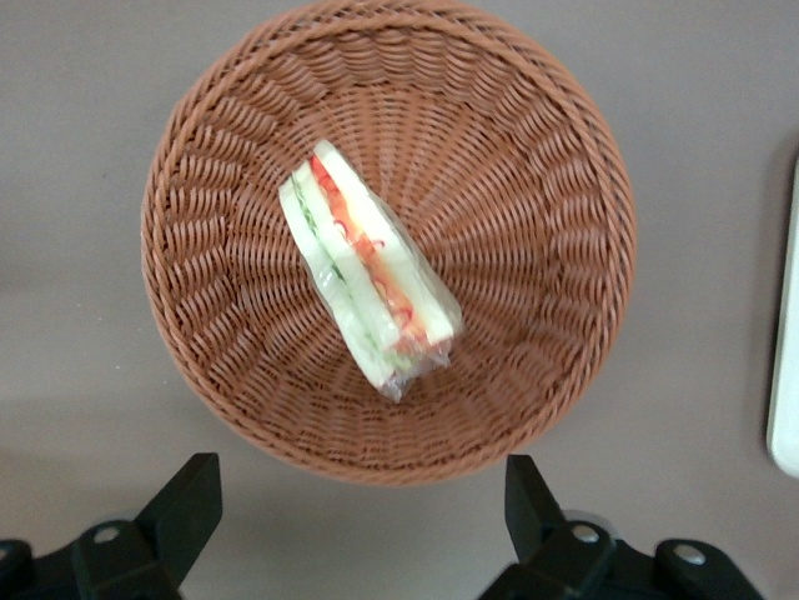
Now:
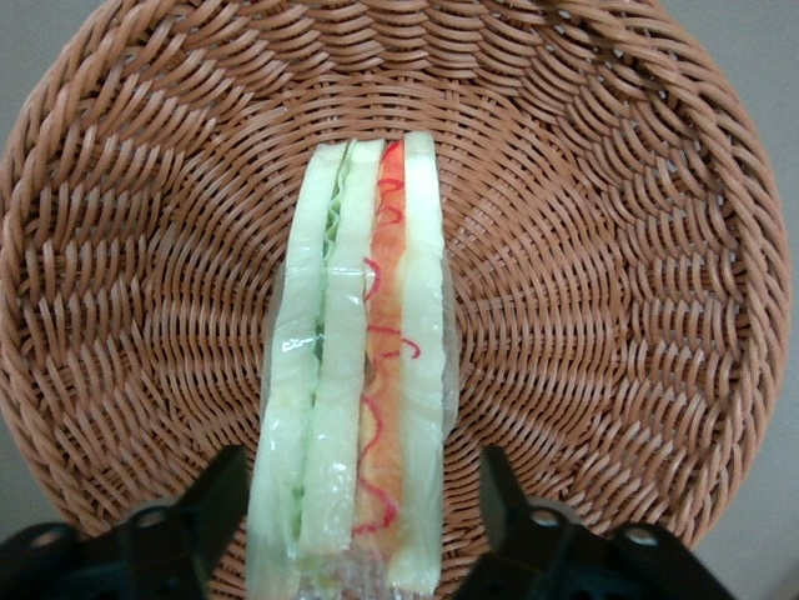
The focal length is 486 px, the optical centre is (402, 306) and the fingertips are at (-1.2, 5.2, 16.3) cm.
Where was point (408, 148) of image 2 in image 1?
[320, 154]
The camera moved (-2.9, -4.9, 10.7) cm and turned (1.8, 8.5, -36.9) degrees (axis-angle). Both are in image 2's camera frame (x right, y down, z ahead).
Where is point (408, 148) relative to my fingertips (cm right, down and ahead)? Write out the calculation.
Match in image 1: (320, 154)
Lens distortion: small
Without the rotation = (320, 154) rotated by (-1.8, -8.5, 36.9) degrees = (356, 125)
Disparity in x = 356 - 408 = -52 px
Pixels from centre = 356 - 402 = -46 px
Depth = (focal length * move right - pixels from centre * move ahead) / disparity = (486 * (-2.9) - (-46) * 10.7) / (-52) = (-1409.4 - (-492.2)) / (-52) = -917.2 / (-52) = 17.6 cm
Right of the camera = (x - centre x) * depth / focal length = (408 - 402) * 17.6 / 486 = 0.2 cm
Down from the camera = (y - centre y) * depth / focal length = (148 - 306) * 17.6 / 486 = -5.7 cm
Offset = (right, down, depth) - fingertips = (0.2, -5.7, 17.6) - (-1.2, 5.2, 16.3) = (1.4, -10.9, 1.3) cm
Would closing now pinch that exact spot? no
